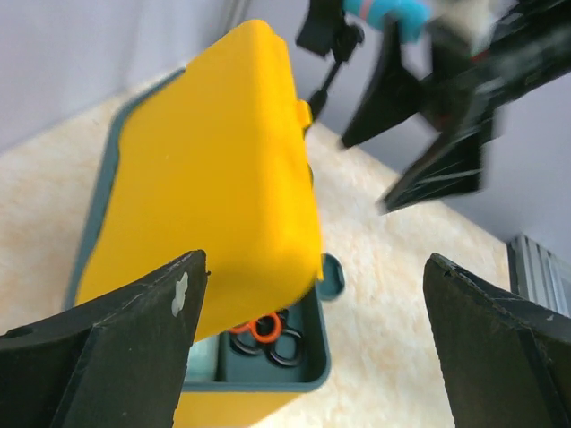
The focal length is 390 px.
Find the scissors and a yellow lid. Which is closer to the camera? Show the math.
Scissors: pixel (266, 329), depth ≈ 29.9 cm
Yellow lid: pixel (211, 192), depth ≈ 18.8 cm
Compare the depths: 18.8 < 29.9
Closer to the camera: yellow lid
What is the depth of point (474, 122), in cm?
25.5
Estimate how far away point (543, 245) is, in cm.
82.7
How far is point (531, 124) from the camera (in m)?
0.687
